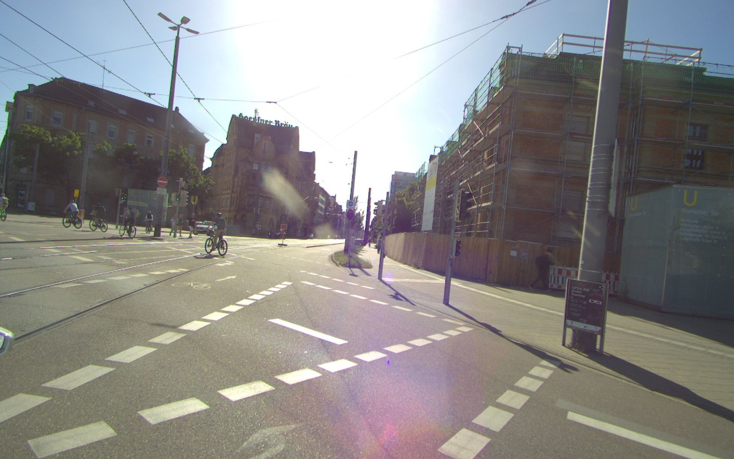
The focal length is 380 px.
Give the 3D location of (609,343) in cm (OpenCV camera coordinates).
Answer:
(493, 203, 771)

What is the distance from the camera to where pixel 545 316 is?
10.1 metres

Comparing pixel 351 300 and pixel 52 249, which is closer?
pixel 351 300

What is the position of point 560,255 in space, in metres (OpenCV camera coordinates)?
(8.85, 0.71, 17.44)

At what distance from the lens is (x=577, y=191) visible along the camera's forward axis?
2155 centimetres

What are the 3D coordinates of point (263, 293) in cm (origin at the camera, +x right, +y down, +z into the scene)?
(-239, 119, 863)

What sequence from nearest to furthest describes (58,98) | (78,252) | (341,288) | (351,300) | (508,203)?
(351,300), (341,288), (78,252), (508,203), (58,98)

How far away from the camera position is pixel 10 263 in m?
8.45

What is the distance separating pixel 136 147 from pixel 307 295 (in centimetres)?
6477

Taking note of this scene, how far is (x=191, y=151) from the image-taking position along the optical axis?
6696 cm

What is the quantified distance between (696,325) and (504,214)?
11.4 meters

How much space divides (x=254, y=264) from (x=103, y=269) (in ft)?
19.2

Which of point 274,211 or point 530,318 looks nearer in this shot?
point 530,318

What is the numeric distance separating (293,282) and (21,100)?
6418 cm

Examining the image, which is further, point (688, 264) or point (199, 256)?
point (199, 256)

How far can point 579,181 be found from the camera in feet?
70.0

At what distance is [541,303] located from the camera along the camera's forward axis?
1222 cm

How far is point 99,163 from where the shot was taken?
177ft

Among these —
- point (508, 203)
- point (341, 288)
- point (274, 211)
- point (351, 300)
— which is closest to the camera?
point (351, 300)

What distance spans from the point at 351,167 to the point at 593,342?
22.4 m

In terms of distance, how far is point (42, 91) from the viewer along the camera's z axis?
52661 millimetres

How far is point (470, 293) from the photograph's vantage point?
1319 centimetres

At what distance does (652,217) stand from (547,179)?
26.4 ft
